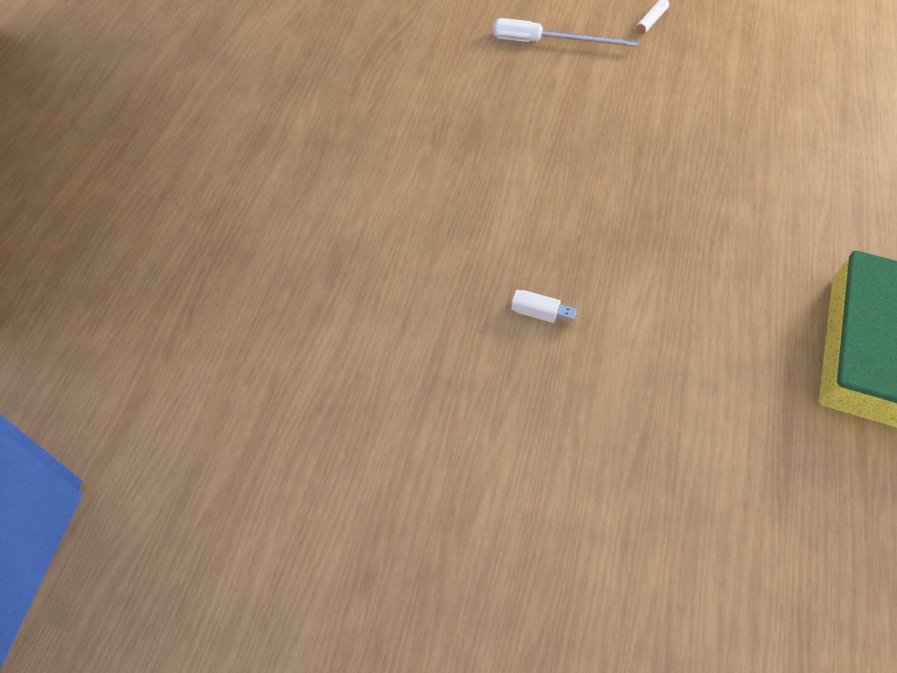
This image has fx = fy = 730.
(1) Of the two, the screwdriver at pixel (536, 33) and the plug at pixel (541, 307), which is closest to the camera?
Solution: the plug
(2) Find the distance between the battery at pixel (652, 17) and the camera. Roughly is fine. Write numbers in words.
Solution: sixty-five centimetres
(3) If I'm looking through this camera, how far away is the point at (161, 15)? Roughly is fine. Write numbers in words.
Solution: sixty-seven centimetres
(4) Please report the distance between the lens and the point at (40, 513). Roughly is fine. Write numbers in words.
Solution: forty centimetres
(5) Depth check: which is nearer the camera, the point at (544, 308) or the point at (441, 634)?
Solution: the point at (441, 634)
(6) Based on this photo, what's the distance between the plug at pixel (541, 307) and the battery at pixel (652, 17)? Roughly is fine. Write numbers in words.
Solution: thirty-three centimetres
